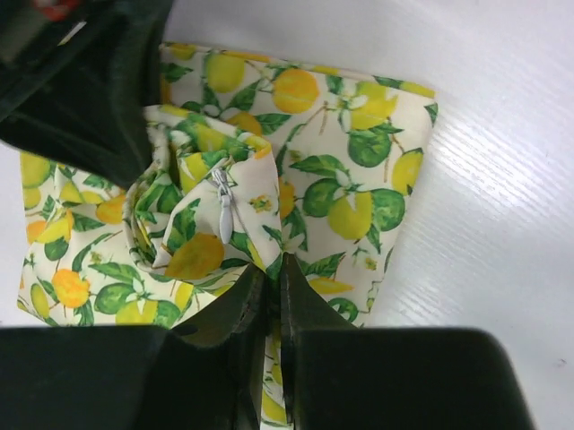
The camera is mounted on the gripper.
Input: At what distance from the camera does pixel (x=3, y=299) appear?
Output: 26.0 centimeters
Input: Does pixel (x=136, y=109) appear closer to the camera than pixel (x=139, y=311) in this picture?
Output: yes
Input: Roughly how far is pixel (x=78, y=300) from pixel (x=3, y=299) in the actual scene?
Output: 10.9 centimeters
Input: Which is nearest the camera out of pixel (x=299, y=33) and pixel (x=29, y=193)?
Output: pixel (x=299, y=33)
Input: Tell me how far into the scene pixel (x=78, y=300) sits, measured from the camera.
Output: 20.2 centimeters
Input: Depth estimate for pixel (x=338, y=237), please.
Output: 17.6 centimeters
